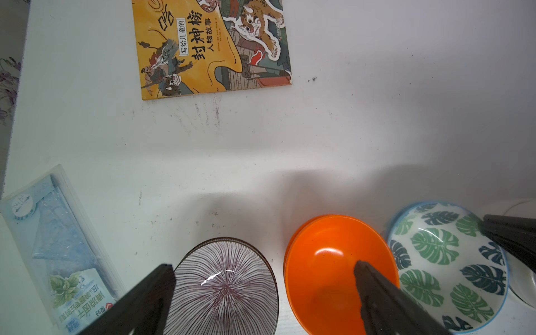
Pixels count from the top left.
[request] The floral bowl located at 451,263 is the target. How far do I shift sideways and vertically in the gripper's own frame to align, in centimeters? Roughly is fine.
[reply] 23 right, 11 down
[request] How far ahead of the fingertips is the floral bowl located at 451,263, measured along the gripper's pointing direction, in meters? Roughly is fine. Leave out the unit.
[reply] 0.09
